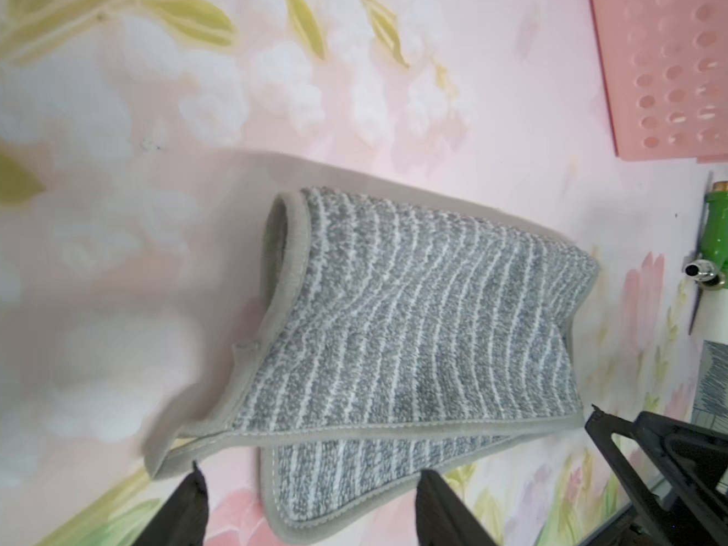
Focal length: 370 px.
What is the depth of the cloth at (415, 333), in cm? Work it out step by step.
Actual size ≈ 15.8 cm
Edges: (314, 540), (473, 218)
Apparent size = sqrt((473 - 314)^2 + (540 - 218)^2) = 359 px
Distance = focal length * actual size / apparent size = 370 * 15.8 / 359 = 16.3 cm
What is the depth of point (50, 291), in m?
0.111
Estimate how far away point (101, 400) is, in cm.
12.2
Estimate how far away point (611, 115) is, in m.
0.281
